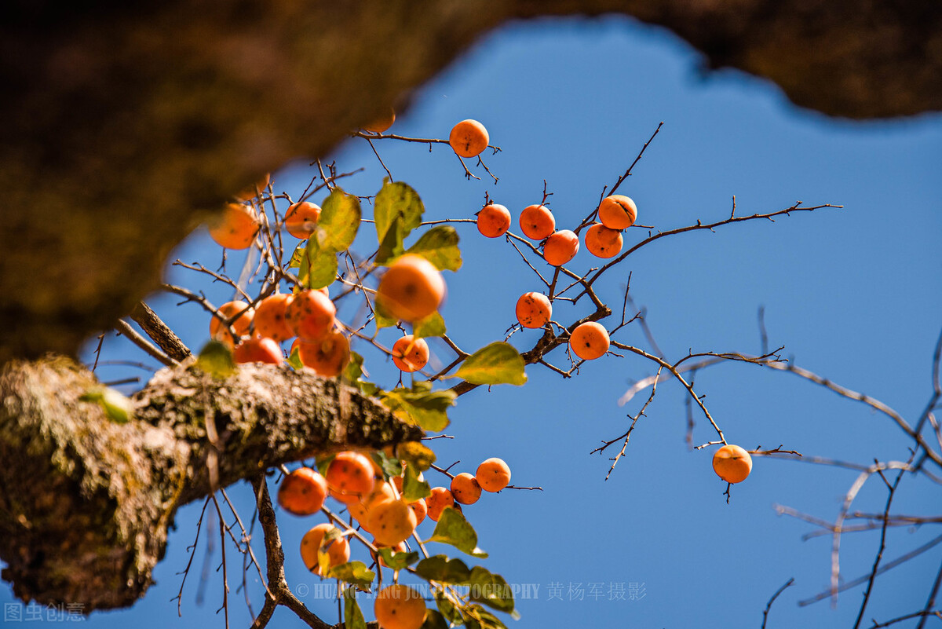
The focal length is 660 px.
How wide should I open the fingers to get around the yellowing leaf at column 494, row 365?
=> about 4.5 centimeters
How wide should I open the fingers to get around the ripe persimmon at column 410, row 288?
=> about 6.1 centimeters
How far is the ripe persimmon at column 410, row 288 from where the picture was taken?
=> about 59.8 centimeters
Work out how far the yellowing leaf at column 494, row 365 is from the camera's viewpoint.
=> about 73.5 centimeters
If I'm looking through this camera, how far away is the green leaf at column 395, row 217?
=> about 71.0 centimeters
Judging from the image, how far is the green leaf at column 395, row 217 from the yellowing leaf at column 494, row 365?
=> about 19.4 centimeters
